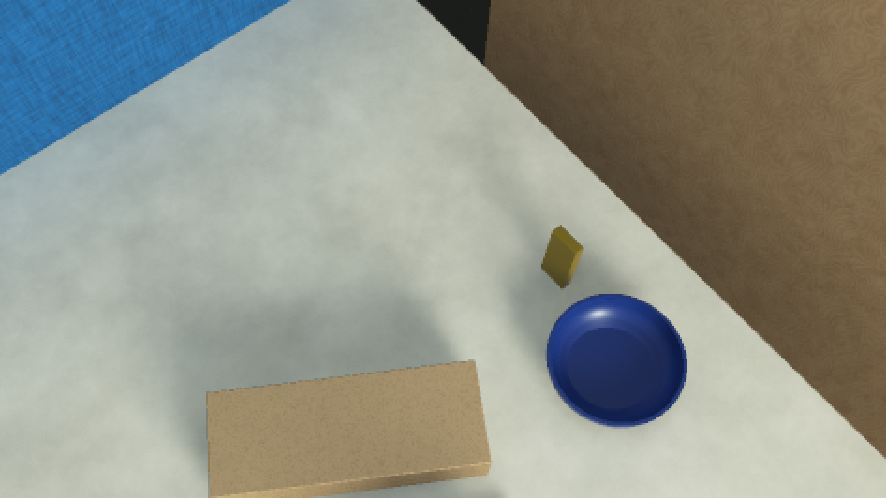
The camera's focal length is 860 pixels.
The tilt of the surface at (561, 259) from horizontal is 90°.
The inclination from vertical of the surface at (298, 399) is 90°.
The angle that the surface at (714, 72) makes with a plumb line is 0°.
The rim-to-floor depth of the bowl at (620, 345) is 24 mm.
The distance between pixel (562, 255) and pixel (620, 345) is 86 mm.
